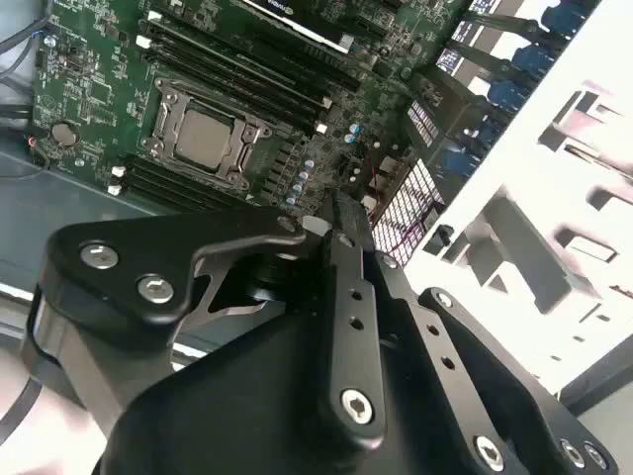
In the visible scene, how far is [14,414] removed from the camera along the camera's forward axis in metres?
0.372

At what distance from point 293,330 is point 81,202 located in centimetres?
33.7

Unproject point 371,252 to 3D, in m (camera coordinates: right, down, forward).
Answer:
(0.020, 0.006, 0.139)

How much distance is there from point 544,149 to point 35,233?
17.01 inches

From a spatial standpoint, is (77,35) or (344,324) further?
(77,35)

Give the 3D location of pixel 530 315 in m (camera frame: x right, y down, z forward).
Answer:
(0.256, 0.096, 0.463)

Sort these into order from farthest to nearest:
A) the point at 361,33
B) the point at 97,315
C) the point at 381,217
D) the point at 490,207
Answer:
the point at 490,207 → the point at 381,217 → the point at 361,33 → the point at 97,315

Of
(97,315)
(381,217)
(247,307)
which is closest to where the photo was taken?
(97,315)

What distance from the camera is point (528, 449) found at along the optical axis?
0.084 m

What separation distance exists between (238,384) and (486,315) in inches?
18.01

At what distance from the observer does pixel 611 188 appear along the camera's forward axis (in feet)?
1.199

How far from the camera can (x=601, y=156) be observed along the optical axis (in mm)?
350

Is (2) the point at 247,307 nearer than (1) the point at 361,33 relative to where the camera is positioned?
Yes

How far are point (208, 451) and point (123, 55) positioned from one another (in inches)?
13.28

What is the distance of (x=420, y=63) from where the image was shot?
0.306 m

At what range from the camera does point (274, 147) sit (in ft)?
1.133

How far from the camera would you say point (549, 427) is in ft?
0.273

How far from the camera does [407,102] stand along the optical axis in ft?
1.048

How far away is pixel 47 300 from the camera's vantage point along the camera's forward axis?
0.073 metres

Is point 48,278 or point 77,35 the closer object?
point 48,278

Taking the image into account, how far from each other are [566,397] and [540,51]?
6.792 feet

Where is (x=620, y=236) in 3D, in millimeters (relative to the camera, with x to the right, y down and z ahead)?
(309, 1, 392)

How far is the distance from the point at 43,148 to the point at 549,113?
395mm
